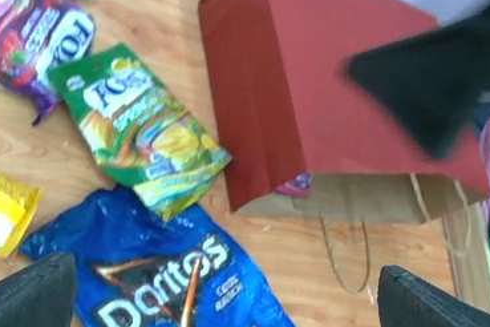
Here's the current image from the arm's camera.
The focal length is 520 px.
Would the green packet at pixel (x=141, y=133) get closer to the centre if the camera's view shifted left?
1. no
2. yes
2.
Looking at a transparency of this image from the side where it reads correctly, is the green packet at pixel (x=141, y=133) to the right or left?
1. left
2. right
1.
